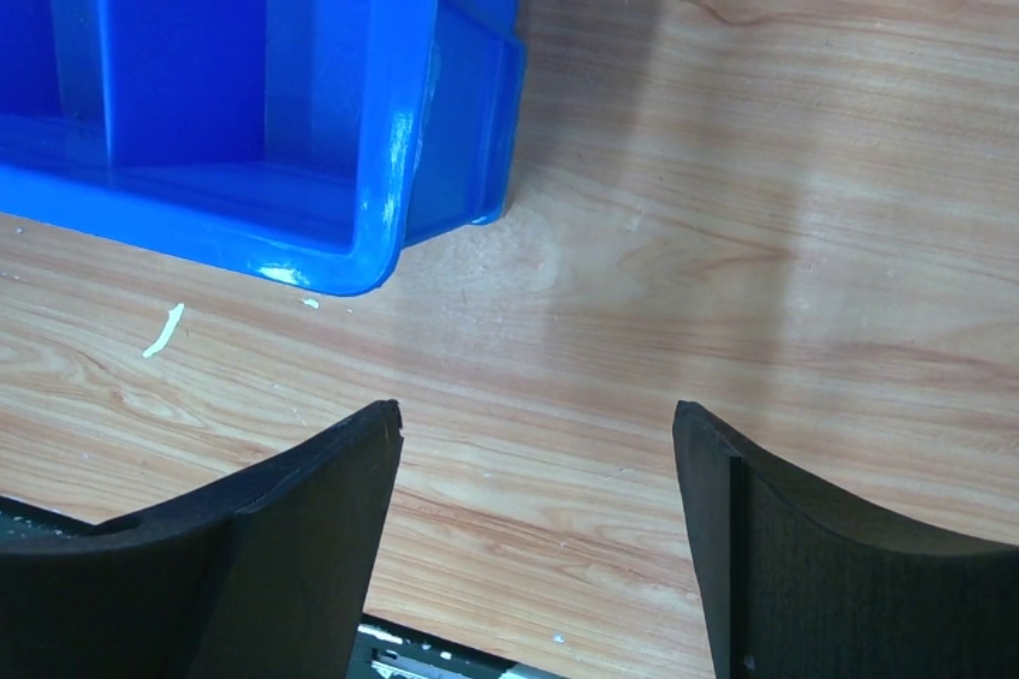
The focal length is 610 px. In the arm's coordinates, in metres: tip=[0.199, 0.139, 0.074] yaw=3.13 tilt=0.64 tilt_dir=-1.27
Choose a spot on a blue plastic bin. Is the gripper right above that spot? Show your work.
Blue plastic bin: pixel (266, 137)
Spot straight below the gripper: (581, 349)
Gap right in the image ≈ -0.107 m
Gap up in the image ≈ 0.071 m
Image right, in the arm's axes = (cos(yaw), sin(yaw)) = (cos(3.13), sin(3.13)) = (-1.000, 0.012)
Image up, in the arm's axes = (-sin(yaw), cos(yaw)) = (-0.012, -1.000)
Move = gap right × image right + gap up × image up = -0.107 × (-1.000, 0.012) + 0.071 × (-0.012, -1.000) = (0.106, -0.072) m
New position = tip + move = (0.199, 0.139) + (0.106, -0.072) = (0.305, 0.067) m
Length of the move = √(0.106² + (-0.072)²) = 0.128 m
Lined up (within 0.02 m)? 0.128 ≥ 0.02, so no
